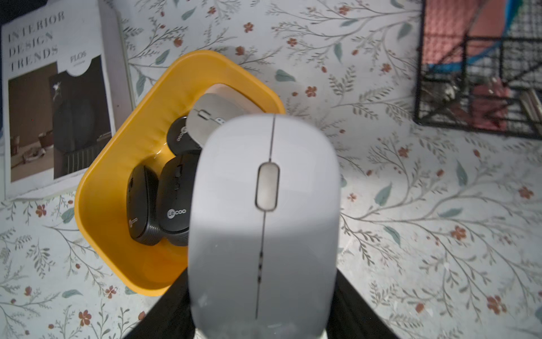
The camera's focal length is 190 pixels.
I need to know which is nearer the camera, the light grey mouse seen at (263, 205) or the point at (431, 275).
the light grey mouse seen at (263, 205)
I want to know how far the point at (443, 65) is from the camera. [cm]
roughly 25.0cm
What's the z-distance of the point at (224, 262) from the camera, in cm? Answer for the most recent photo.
roughly 6.4cm
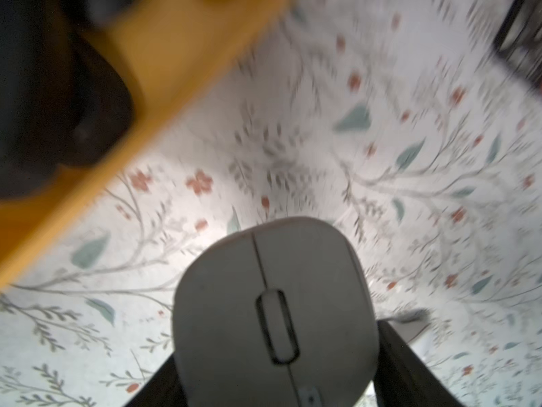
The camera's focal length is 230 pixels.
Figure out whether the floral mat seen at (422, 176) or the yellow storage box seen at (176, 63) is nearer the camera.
the yellow storage box
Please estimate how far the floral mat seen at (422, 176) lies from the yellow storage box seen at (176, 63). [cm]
roughly 20.7cm
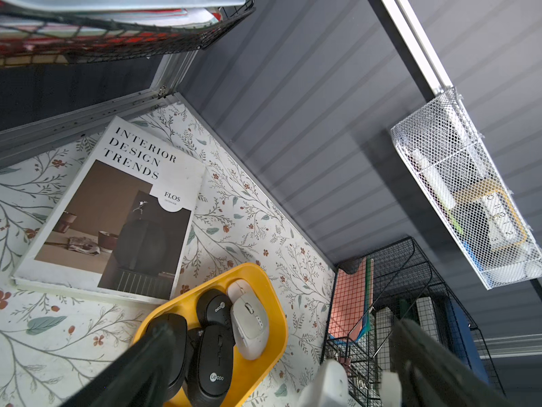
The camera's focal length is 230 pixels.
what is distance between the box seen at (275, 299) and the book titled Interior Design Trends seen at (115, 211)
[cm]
roughly 30.8cm
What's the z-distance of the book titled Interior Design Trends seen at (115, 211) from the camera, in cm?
roughly 35.2cm
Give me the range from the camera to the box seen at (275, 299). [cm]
roughly 44.7cm
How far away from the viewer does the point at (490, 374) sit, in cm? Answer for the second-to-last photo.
roughly 30.8cm
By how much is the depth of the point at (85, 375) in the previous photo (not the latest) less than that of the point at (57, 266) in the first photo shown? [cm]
8.3cm
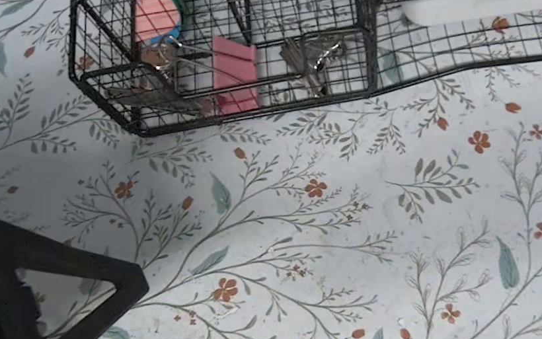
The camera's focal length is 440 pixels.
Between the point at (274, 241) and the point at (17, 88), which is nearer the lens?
the point at (274, 241)
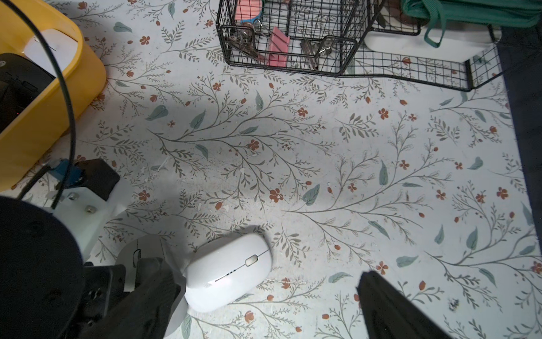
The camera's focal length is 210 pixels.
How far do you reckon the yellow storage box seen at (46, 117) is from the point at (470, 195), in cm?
roughly 59.2cm
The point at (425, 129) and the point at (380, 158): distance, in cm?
roughly 9.1cm
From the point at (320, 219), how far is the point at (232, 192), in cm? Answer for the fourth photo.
roughly 6.9cm
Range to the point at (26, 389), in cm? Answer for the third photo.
roughly 25.8cm
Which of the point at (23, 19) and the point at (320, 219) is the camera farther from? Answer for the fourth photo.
the point at (23, 19)
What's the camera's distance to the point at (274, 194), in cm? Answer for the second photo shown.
roughly 17.6cm
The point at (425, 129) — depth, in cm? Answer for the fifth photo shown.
roughly 33.0cm
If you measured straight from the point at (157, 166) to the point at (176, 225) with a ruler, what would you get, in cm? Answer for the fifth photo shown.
roughly 8.4cm
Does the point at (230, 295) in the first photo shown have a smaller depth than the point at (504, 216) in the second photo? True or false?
true
